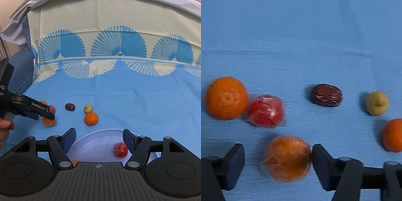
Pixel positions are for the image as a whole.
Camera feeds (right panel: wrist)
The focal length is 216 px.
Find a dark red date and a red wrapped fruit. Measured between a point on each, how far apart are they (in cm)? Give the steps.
Dark red date: pixel (326, 95), depth ≈ 20.7 cm
Red wrapped fruit: pixel (266, 110), depth ≈ 17.6 cm
Offset in the image plane ≈ 5.8 cm
Depth offset = 20.7 − 17.6 = 3.1 cm
Distance = √(offset in the image plane² + depth offset²) = √(5.8² + 3.1²) = 6.6 cm
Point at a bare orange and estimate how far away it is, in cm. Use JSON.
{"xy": [226, 102], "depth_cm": 17.2}
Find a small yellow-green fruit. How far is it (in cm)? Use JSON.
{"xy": [376, 103], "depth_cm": 21.3}
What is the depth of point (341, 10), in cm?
28.2
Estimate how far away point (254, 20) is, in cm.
25.0
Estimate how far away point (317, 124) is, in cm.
20.7
